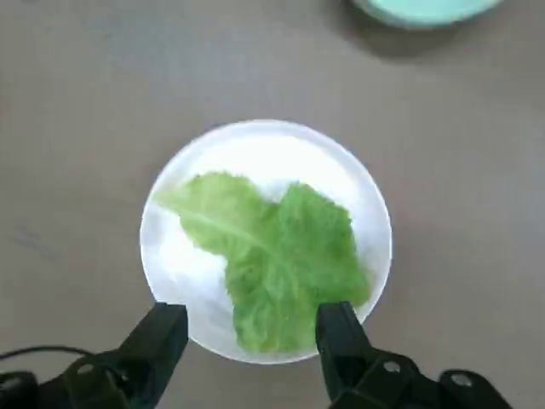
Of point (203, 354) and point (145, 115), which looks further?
point (203, 354)

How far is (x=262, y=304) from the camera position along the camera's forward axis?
0.801 ft

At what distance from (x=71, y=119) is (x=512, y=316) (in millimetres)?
383

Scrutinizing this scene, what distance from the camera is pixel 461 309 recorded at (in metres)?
0.266

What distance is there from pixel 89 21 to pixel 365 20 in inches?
7.83

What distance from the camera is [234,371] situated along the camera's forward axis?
28.2 centimetres

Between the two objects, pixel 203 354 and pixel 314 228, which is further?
pixel 203 354

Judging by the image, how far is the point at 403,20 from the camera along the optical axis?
212 millimetres

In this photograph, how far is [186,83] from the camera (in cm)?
24.2

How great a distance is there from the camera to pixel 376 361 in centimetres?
9.6

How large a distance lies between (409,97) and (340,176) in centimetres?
7.7

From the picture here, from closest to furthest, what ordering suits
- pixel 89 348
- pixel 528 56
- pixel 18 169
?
pixel 528 56 < pixel 18 169 < pixel 89 348

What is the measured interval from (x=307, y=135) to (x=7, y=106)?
0.229 meters

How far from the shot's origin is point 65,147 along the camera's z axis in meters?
0.253

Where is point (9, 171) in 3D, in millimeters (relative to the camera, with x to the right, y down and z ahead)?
(-209, -29, 257)

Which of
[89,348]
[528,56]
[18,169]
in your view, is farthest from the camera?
[89,348]

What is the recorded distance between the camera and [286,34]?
0.771 ft

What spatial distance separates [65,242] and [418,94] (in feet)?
0.978

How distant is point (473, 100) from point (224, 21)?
0.621 feet

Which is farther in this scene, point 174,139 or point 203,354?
point 203,354

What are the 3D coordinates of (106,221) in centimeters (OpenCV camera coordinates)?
(-13.5, 1.0, 26.2)

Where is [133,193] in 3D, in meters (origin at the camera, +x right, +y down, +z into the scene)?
(-0.111, -0.011, 0.258)

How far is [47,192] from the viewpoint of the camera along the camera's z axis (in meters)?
0.259
